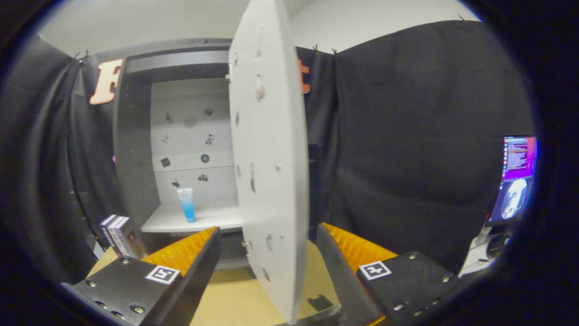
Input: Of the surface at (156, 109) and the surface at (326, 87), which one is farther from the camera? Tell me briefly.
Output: The surface at (326, 87).
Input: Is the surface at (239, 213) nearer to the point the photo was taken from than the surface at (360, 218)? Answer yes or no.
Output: Yes
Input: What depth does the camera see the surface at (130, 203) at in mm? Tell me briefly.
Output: 373mm from the camera.
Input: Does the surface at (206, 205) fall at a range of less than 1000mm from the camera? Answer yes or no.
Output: Yes
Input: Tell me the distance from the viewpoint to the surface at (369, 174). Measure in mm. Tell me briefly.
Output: Somewhere near 924mm.
